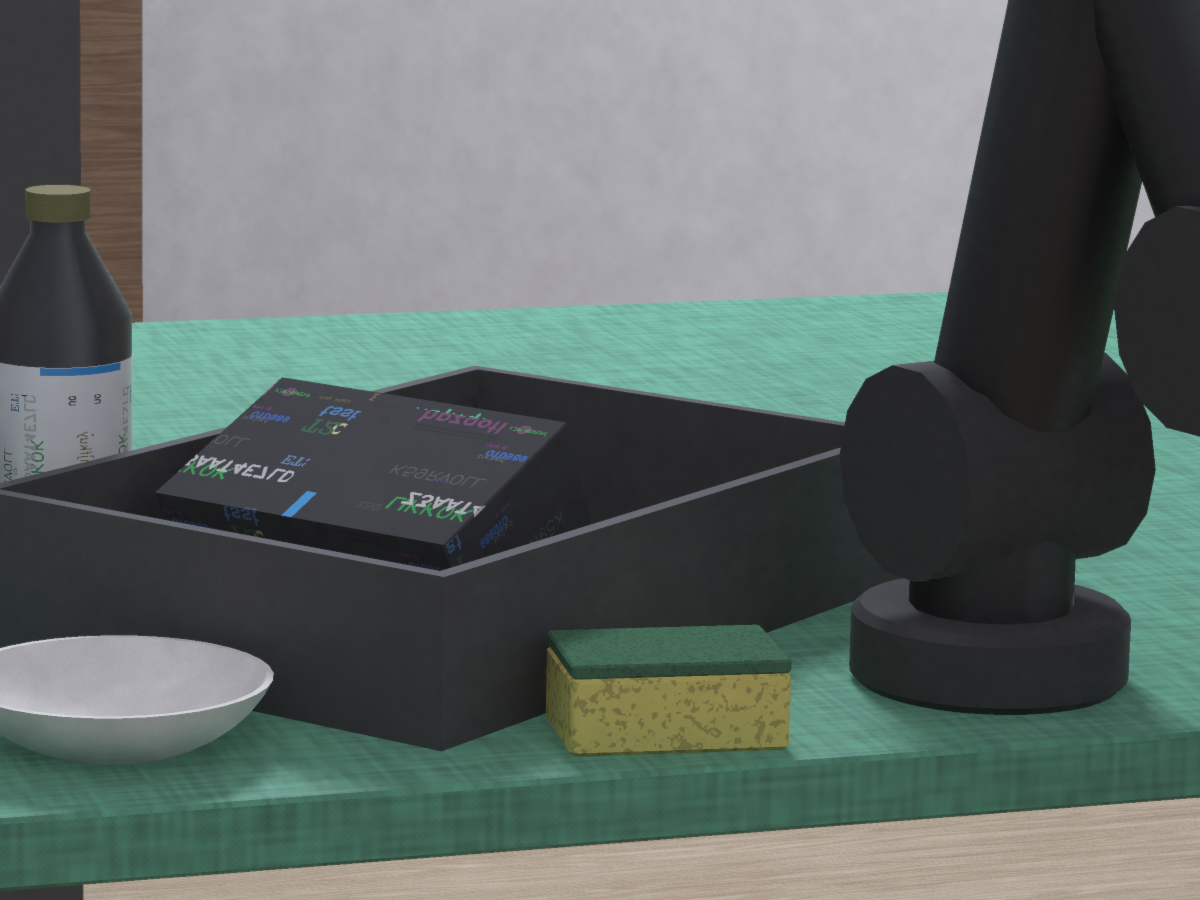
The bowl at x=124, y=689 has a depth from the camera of 189 centimeters.
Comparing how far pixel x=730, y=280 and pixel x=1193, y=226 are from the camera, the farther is pixel x=730, y=280.
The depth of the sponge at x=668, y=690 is 184 centimeters.
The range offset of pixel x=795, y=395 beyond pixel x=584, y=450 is 36 centimeters.
